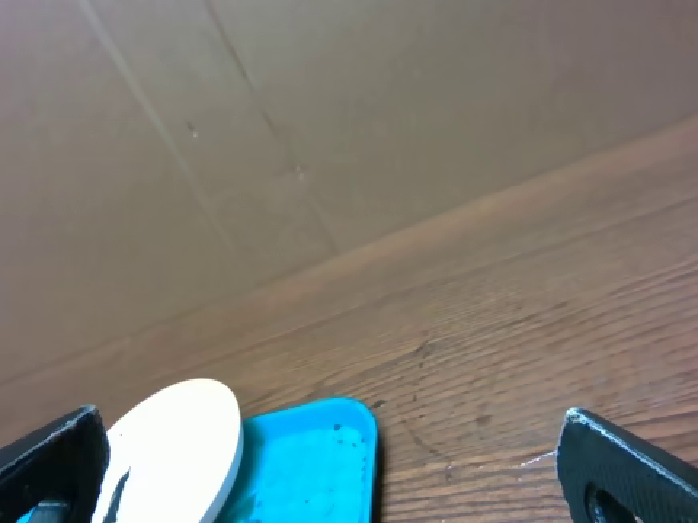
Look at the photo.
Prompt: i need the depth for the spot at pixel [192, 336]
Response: I'd say 25.5 in.

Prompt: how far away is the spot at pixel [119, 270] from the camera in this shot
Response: The depth is 28.2 in.

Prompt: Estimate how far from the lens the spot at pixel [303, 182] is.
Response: 24.4 in from the camera.

